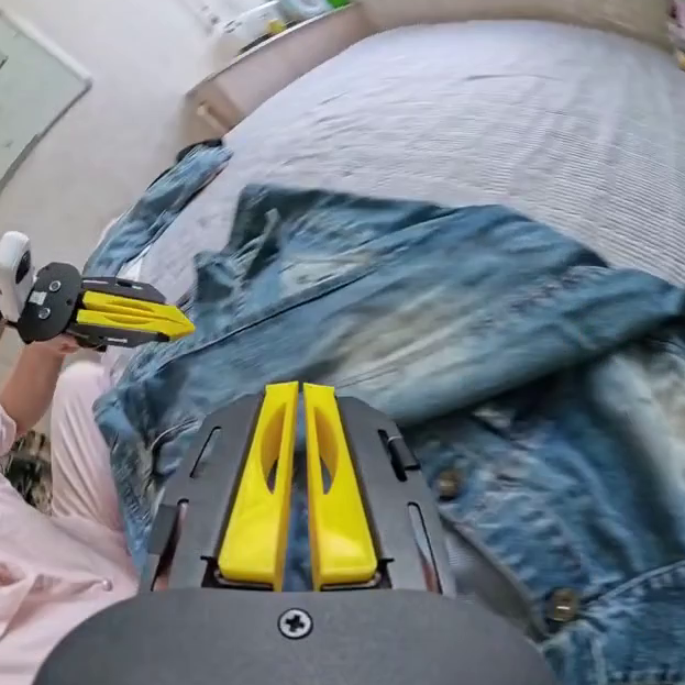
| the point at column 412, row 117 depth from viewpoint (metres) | 0.530 |
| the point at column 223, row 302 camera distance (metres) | 0.377 |
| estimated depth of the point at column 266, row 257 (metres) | 0.407 |
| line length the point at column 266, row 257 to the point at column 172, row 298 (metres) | 0.235 |
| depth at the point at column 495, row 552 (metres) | 0.144 |
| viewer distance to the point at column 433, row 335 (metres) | 0.235 |
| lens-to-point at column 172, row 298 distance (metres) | 0.512 |
